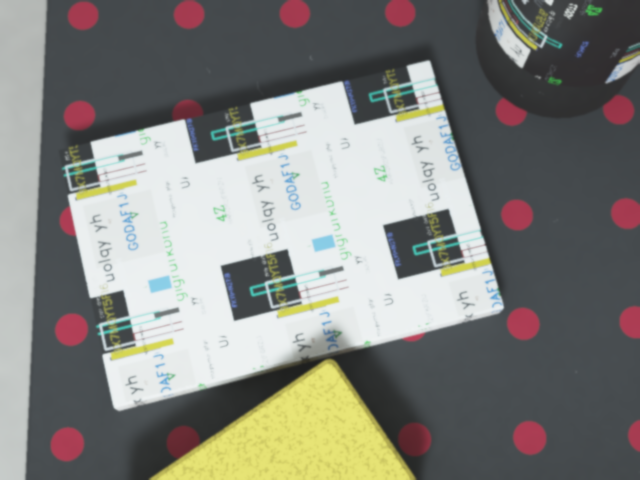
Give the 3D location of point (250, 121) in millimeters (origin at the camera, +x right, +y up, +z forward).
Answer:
(-31, 54, 525)

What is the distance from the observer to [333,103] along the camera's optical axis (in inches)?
20.76

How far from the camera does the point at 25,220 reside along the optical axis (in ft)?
4.348

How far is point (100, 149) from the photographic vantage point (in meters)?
0.521

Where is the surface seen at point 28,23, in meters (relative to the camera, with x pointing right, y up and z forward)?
(-0.348, 0.258, 1.383)

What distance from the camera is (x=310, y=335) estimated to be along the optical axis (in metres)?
0.502

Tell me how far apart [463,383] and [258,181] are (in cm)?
12.7

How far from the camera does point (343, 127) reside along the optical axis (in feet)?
1.721

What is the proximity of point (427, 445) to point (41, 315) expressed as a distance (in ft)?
0.590

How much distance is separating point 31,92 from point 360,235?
3.075 ft

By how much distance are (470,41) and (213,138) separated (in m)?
0.131

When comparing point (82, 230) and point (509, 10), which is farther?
point (82, 230)

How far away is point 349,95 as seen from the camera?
52.8 cm

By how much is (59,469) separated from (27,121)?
91.5 cm

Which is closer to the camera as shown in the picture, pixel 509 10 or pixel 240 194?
pixel 509 10

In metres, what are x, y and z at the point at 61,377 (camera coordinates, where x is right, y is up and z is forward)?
(-0.114, -0.060, 0.510)

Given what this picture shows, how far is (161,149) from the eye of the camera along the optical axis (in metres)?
0.522

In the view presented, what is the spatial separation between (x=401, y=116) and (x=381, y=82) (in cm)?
1.9

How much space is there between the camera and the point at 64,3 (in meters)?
0.552

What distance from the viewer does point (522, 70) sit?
50.5 cm
